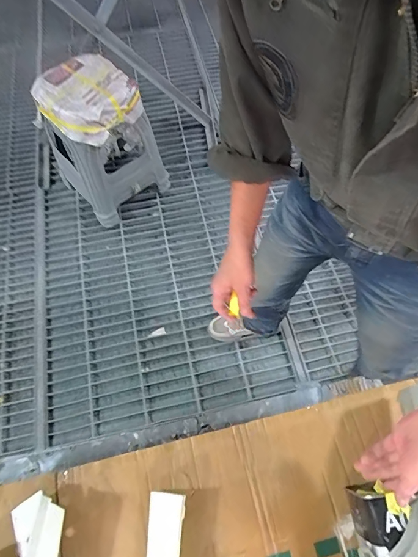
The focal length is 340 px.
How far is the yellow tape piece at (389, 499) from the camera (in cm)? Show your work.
Edges: (373, 487), (409, 517)
Actual size ~ 6.5 cm
Size in pixels = sqrt((409 - 373)**2 + (517 - 487)**2) = 47 px
Distance = focal length * actual size / size in pixels = 340 * 6.5 / 47 = 47.0 cm
